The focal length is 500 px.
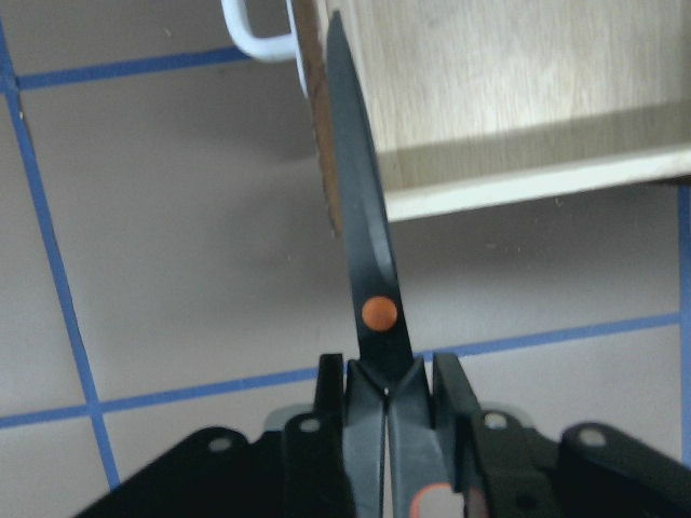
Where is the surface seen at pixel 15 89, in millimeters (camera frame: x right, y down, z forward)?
(-242, -122, 359)

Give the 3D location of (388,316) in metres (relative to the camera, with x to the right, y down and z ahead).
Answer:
(0.011, 0.017, 0.141)

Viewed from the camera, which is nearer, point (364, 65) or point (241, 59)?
point (364, 65)

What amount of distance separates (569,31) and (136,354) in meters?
0.359

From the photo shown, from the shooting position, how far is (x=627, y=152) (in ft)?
0.870

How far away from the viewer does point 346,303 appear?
0.384 metres

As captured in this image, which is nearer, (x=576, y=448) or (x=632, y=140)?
(x=576, y=448)

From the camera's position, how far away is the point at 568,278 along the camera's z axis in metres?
0.391

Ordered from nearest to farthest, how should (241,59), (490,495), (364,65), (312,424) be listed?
(490,495)
(312,424)
(364,65)
(241,59)

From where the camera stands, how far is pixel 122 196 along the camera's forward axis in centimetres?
36.9

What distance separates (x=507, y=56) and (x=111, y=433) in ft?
1.253

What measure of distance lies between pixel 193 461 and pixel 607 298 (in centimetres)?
37.9

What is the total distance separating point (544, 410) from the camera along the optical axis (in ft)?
1.317

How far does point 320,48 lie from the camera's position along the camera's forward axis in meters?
0.208

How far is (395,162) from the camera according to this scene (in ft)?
0.885

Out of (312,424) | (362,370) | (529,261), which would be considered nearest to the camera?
(312,424)

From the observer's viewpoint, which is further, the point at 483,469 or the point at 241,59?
the point at 241,59

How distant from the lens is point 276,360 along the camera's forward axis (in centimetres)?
38.6

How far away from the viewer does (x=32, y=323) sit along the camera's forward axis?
0.376 m

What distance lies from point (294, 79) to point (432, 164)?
0.499 ft

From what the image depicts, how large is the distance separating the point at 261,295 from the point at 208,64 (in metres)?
0.174

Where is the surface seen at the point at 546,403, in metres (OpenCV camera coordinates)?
(0.158, 0.117, 0.401)

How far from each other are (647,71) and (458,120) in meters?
0.103
